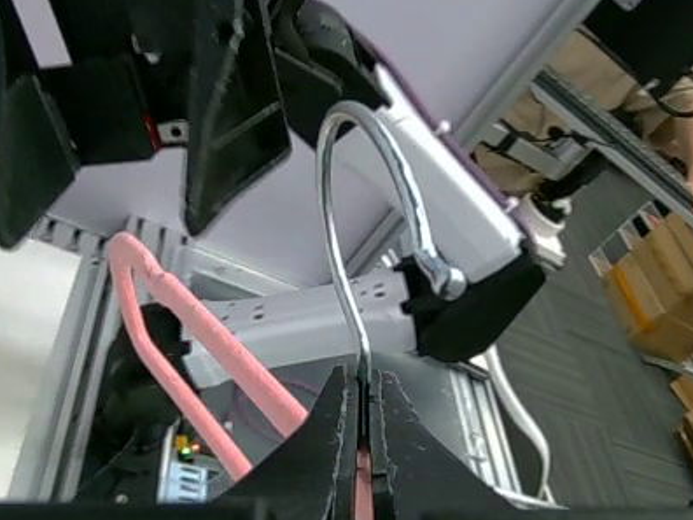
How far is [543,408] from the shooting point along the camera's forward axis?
2671mm

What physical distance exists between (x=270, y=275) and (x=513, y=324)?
224.1cm

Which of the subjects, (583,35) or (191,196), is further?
(583,35)

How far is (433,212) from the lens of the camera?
0.496m

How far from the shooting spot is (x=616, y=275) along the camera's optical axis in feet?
12.762

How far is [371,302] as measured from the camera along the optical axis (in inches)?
22.57

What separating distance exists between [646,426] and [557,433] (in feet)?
2.392

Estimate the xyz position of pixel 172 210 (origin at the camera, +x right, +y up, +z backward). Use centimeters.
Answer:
(-22.4, 6.2, -89.6)

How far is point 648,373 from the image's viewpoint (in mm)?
3478

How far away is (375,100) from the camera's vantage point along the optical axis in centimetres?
41.9

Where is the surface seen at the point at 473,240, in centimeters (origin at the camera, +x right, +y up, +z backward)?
(9.6, 1.4, -51.3)

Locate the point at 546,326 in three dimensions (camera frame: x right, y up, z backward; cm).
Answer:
(95.1, -31.6, -318.7)

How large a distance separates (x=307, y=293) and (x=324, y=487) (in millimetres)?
518

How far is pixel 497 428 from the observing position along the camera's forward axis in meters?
1.002

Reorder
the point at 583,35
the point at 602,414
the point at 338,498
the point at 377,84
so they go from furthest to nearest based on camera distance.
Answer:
the point at 602,414
the point at 583,35
the point at 377,84
the point at 338,498

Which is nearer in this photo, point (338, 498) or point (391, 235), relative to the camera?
point (338, 498)

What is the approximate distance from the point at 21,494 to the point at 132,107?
404 mm

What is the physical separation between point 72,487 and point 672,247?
3616 mm

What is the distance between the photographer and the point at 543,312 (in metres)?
3.266

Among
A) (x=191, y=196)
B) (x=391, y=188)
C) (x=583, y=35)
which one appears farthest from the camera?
(x=583, y=35)

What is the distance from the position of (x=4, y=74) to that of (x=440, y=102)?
0.599 m

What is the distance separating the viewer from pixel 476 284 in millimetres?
535

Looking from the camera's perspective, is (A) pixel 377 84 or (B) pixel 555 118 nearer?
(A) pixel 377 84
